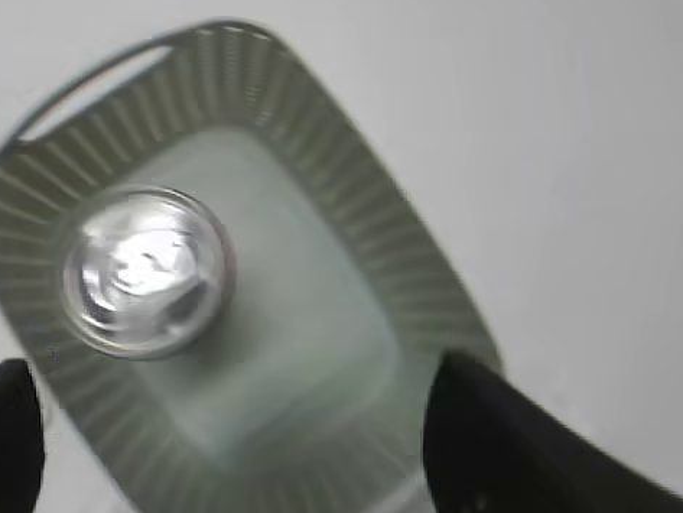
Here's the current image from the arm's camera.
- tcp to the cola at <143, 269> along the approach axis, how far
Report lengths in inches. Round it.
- Looks like 4 in.
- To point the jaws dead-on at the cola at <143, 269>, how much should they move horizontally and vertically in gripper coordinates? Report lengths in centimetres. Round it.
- Move 3 cm left and 2 cm down.
